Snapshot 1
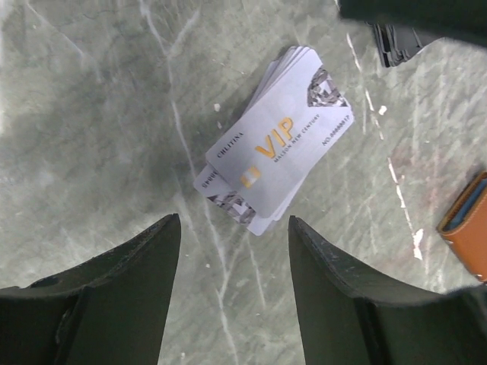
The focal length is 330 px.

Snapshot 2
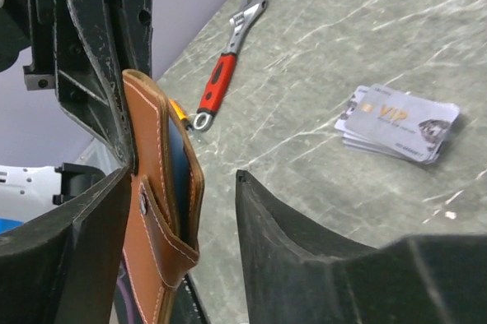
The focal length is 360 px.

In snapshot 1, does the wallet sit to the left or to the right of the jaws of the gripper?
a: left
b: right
b

